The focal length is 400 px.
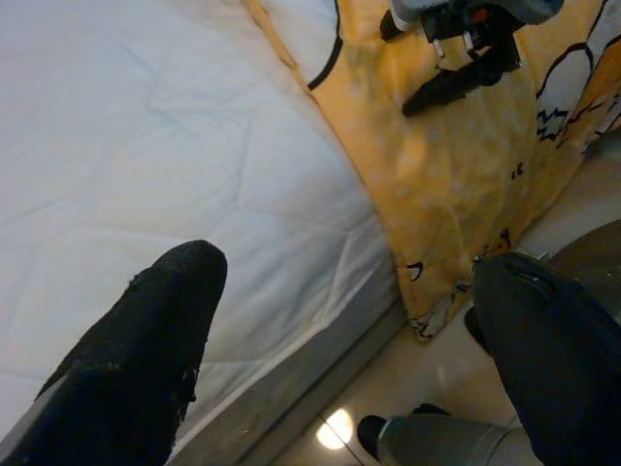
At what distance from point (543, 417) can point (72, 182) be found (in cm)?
34.8

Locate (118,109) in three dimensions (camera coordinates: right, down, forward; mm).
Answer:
(-169, -108, 344)

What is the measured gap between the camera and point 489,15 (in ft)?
0.72

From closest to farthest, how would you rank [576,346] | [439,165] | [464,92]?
[576,346], [464,92], [439,165]

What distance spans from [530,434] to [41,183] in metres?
0.37

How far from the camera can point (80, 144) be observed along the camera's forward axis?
333 mm

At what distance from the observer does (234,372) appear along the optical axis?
31.7 centimetres

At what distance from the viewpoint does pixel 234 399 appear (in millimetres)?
329

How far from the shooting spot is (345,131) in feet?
1.00

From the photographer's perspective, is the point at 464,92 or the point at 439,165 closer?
the point at 464,92

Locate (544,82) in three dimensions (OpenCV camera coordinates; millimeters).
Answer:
(224, -146, 377)

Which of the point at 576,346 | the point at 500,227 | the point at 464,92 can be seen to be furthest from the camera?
the point at 500,227

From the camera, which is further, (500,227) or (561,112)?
(500,227)

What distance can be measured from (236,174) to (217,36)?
0.494 ft

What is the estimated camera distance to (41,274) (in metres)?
0.29

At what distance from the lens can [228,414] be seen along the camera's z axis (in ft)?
1.15

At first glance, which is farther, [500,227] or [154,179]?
[500,227]

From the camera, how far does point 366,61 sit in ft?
1.00

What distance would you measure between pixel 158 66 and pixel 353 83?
0.18 m

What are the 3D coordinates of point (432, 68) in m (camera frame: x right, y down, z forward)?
(0.094, -0.129, 0.308)

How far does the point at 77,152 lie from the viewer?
329mm

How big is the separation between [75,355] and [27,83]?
1.386ft

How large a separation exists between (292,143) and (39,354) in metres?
0.24
